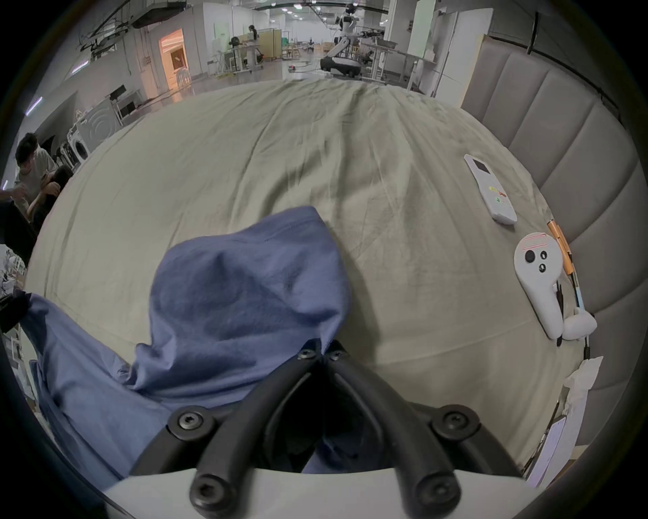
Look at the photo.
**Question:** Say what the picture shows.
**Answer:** A wide-angle view shows a black gripper with blue cloth over a pale green sheet in a large indoor workspace.

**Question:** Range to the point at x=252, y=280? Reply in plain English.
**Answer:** The camera is 12.5 centimeters from the point at x=252, y=280.

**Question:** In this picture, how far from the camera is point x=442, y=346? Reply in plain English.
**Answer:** I'd estimate 11.8 centimeters.

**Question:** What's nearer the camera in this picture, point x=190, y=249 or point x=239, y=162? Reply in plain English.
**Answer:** That would be point x=190, y=249.

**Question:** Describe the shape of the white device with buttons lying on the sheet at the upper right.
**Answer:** It is an elongated rectangle with rounded corners.

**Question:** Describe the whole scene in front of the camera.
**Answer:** A black gripper holds a piece of blue cloth over a bed-like surface covered in a pale green sheet, with a padded grey panel along the right side. A white remote-like device and a few other small items lie near that panel. Behind the surface is a large bright room with equipment, and a person sits at the left.

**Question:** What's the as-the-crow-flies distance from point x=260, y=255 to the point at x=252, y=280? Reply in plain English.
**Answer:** Looks like 1.9 centimeters.

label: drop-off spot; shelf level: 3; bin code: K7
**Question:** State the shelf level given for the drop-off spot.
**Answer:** Shelf level 3

